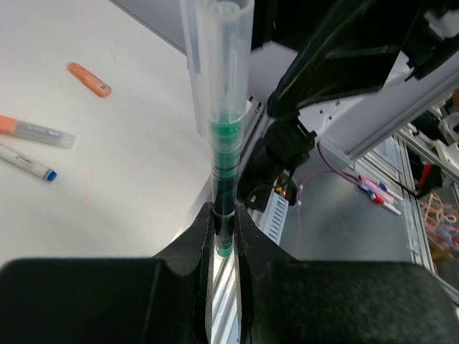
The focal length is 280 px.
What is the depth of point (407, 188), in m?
0.93
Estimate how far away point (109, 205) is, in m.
0.40
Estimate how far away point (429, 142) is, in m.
1.25
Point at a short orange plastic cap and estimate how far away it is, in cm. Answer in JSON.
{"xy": [90, 79], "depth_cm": 49.4}
